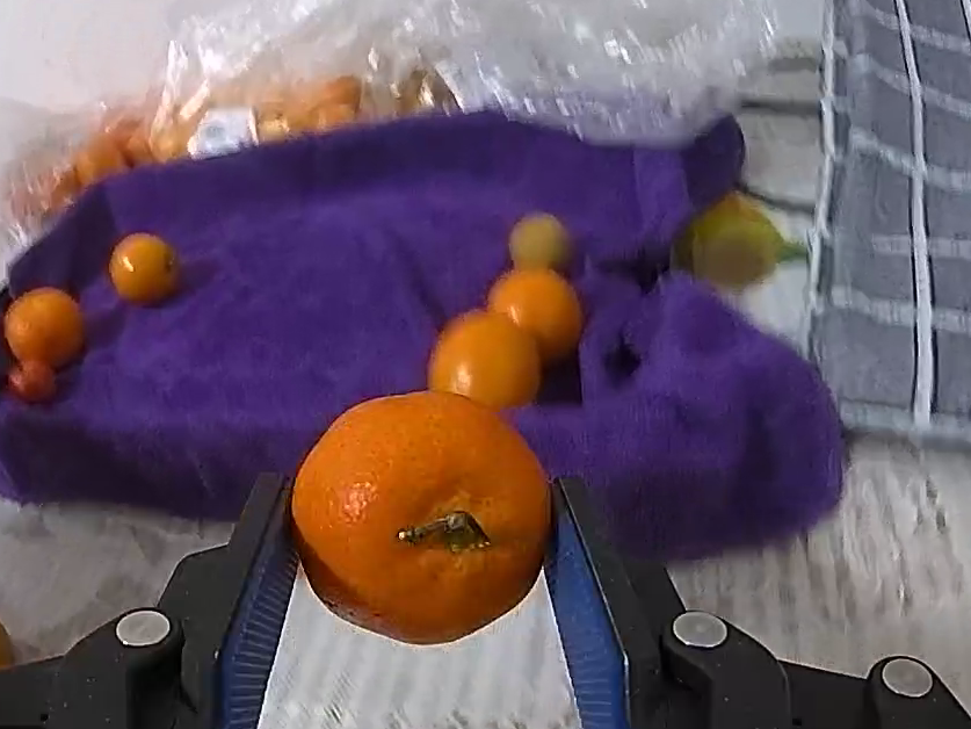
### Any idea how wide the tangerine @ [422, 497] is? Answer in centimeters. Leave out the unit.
4.0

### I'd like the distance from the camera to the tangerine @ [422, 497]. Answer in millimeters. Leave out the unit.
102

